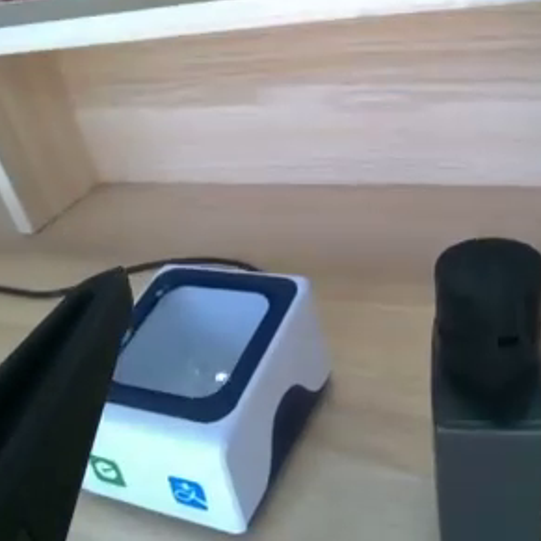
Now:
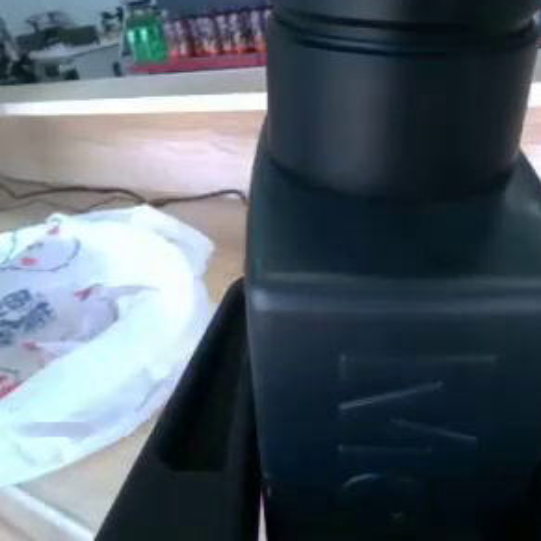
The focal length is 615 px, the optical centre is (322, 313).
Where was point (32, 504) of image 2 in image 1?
out of view
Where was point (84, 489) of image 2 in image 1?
out of view
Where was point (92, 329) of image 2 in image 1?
out of view
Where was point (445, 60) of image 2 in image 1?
on the gripper
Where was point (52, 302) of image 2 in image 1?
out of view
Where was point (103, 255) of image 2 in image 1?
out of view
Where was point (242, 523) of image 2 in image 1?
on the gripper
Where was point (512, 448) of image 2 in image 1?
on the gripper
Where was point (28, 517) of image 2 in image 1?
out of view
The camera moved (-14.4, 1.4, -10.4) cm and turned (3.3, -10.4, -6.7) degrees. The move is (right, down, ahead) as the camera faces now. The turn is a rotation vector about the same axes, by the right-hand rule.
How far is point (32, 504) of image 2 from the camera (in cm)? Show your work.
In image 1: out of view, so can't triangulate
Estimated depth ≈ 44.1 cm
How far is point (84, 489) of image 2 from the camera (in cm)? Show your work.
In image 1: out of view, so can't triangulate
Estimated depth ≈ 43.9 cm
